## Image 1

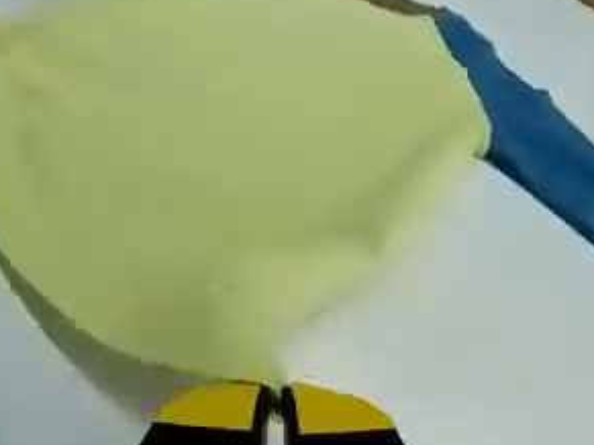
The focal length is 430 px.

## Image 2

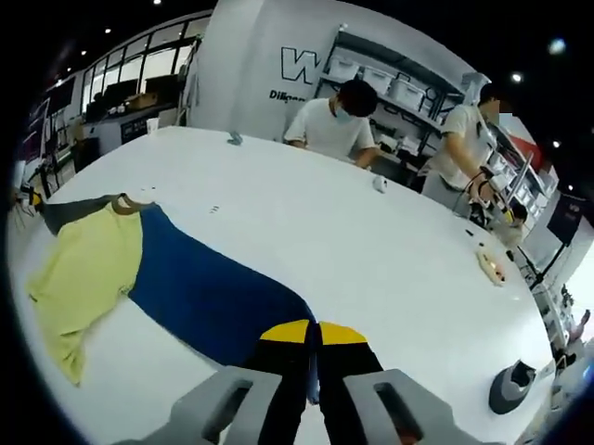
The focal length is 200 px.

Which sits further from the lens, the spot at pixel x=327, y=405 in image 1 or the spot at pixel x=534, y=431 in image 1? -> The spot at pixel x=534, y=431 in image 1.
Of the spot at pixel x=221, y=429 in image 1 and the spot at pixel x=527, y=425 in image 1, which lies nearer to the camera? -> The spot at pixel x=221, y=429 in image 1.
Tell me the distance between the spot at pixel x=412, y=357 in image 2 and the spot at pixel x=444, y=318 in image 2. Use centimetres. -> Approx. 8.0 centimetres.
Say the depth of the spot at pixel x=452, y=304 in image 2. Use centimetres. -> Approx. 21.7 centimetres.
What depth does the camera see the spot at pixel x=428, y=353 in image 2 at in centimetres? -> Approx. 16.6 centimetres.
